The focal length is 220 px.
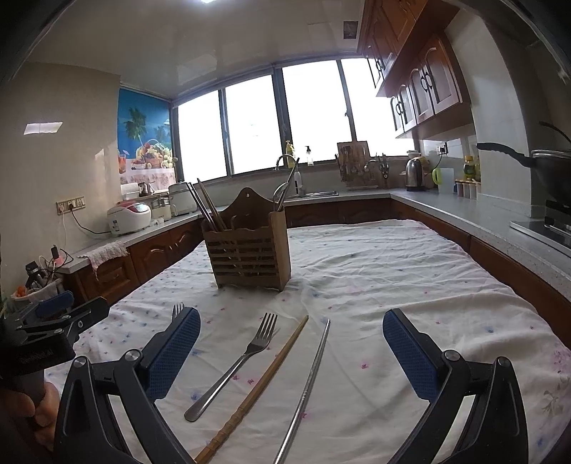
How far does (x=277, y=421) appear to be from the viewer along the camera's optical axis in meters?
0.141

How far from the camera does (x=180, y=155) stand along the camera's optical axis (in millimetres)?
2206

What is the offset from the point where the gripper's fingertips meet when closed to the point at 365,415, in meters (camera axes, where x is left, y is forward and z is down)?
(-0.061, 0.002, 0.104)

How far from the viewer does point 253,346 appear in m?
0.244

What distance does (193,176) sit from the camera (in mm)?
2281

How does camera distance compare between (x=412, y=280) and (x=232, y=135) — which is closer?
(x=412, y=280)

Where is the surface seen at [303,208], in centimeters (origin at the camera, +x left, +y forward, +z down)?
(-8.8, 143.9, -23.4)

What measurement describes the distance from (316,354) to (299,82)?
2368mm

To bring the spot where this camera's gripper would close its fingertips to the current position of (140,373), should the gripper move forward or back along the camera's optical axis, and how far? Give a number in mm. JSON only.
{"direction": "back", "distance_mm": 75}

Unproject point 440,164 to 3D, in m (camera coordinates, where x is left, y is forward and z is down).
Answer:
(-1.209, 1.373, -0.643)

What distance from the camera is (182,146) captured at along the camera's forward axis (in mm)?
2193

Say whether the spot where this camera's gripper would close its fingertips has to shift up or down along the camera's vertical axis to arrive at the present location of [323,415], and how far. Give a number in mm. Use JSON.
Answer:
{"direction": "down", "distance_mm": 107}

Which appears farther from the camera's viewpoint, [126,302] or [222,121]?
[222,121]

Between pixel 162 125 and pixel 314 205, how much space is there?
78.56 inches

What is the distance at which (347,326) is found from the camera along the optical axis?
0.258 metres

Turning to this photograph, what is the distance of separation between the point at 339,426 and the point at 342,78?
2435mm

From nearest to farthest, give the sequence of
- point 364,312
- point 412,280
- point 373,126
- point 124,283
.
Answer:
point 364,312
point 412,280
point 124,283
point 373,126

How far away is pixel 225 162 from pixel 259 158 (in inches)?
15.08

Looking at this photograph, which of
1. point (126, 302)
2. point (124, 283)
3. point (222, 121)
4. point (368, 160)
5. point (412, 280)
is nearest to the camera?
point (412, 280)

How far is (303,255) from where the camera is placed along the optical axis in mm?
536

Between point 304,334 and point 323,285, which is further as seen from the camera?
point 323,285

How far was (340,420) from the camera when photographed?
13.3cm

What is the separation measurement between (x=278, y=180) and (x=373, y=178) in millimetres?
865

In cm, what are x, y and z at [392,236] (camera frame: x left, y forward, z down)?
(-28.7, 57.0, -2.3)

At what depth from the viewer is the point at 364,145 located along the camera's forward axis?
1.660 m

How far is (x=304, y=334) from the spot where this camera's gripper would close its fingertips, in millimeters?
149

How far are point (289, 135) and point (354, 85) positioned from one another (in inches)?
34.36
